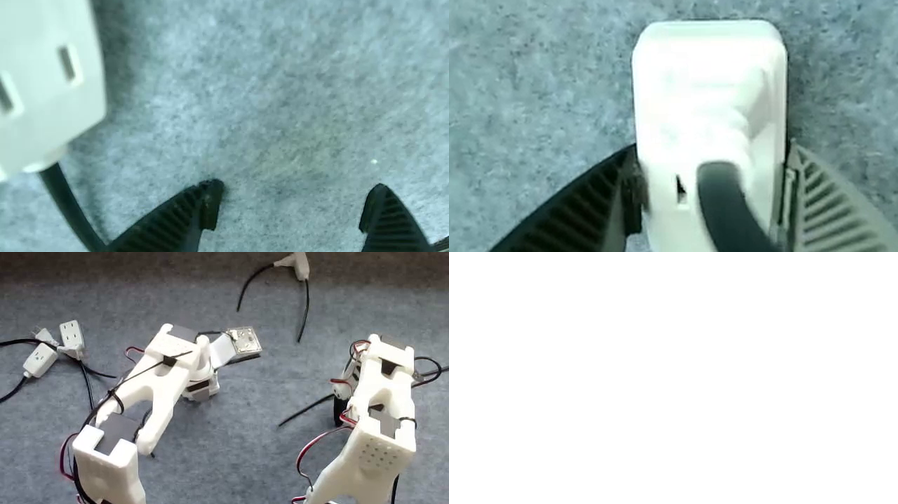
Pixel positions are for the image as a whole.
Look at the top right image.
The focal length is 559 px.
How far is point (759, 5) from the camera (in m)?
0.12
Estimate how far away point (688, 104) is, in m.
0.11
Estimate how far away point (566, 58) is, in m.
0.13
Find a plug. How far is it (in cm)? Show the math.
Pixel: (709, 97)
Edge pixels: (638, 148), (785, 148)
Span in pixels = 785 − 638 = 147 px
Actual span ≈ 3.1 cm
Distance = focal length × actual span ÷ span in pixels = 559 × 3.1 ÷ 147 = 11.8 cm
